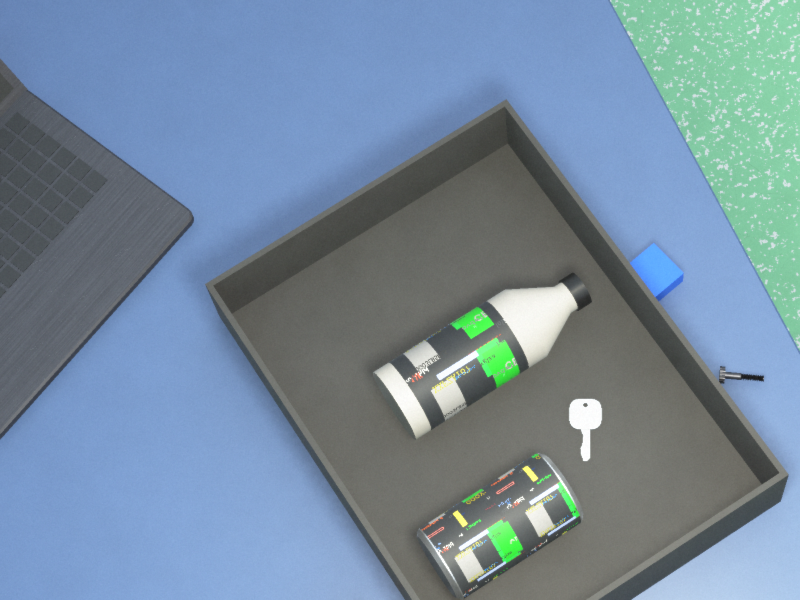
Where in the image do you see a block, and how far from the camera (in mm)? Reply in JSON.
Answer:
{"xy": [657, 271], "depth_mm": 1791}

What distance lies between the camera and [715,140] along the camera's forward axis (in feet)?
9.124

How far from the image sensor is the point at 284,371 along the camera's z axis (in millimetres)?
1802

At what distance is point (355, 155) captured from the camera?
1875 mm

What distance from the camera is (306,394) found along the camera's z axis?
70.57 inches

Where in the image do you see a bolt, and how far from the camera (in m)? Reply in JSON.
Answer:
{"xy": [737, 376], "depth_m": 1.759}

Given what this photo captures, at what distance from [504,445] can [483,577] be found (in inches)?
5.20

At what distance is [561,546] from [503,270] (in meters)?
0.248

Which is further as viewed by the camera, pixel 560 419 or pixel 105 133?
pixel 105 133

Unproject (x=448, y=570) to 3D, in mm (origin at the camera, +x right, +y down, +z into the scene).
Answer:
(38, 212, 1662)

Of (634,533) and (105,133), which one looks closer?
(634,533)

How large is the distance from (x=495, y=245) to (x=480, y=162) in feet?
0.264

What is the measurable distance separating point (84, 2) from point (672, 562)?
29.62 inches

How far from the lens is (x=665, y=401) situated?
1764 mm

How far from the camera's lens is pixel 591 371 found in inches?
70.03

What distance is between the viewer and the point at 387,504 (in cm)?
175.1

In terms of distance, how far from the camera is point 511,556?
5.503ft

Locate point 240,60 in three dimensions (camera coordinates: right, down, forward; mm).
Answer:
(-144, -217, 1919)
